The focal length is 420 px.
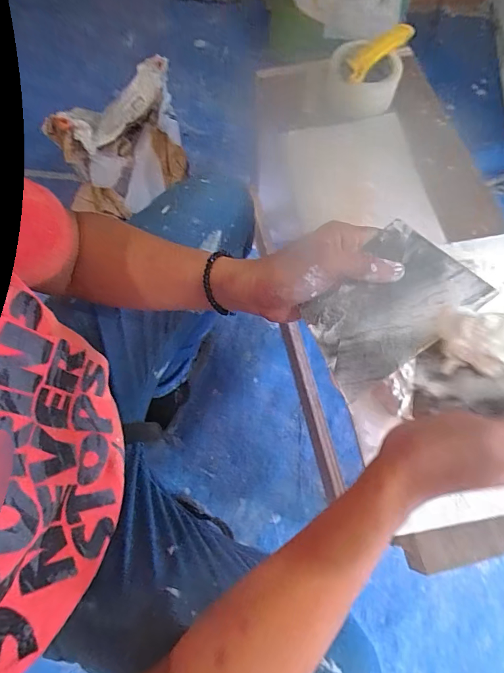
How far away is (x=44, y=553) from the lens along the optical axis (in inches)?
12.92

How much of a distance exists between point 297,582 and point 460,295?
0.25 metres

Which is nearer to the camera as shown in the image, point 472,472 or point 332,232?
point 472,472

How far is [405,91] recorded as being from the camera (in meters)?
0.62

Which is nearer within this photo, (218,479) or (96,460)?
(96,460)

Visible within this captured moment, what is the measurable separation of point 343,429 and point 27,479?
686 mm

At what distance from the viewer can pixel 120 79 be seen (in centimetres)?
118.5

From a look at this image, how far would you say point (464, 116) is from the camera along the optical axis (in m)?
1.27

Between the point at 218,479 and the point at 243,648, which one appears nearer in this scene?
the point at 243,648

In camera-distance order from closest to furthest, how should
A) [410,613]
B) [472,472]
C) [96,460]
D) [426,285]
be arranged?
[472,472]
[426,285]
[96,460]
[410,613]

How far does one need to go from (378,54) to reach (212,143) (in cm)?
62.2

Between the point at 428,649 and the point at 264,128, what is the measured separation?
35.80 inches

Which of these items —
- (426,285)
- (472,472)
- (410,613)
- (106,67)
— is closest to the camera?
(472,472)

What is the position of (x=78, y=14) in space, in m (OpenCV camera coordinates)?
(-0.501, -0.929, 1.208)

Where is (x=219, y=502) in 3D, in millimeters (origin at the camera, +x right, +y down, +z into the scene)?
(-63, 321, 808)

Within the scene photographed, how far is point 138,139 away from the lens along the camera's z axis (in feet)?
2.77

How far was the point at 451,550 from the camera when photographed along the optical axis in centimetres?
39.0

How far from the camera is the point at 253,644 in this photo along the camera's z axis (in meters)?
0.29

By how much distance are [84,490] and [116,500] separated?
3.6cm

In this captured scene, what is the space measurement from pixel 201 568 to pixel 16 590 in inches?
6.99

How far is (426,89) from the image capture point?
25.21 inches

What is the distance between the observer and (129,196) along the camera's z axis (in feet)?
2.83

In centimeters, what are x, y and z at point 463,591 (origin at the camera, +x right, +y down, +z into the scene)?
(38.0, 45.8, 75.2)
